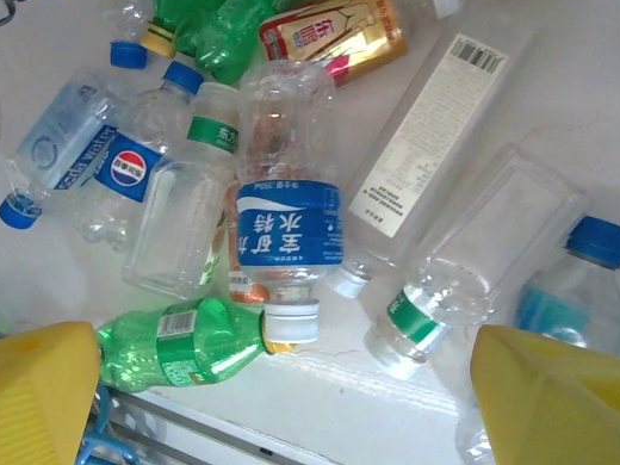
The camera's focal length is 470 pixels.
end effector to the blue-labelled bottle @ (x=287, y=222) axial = 5.7 inches
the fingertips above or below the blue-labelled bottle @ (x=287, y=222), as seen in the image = below
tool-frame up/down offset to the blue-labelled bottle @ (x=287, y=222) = 2.4 inches down
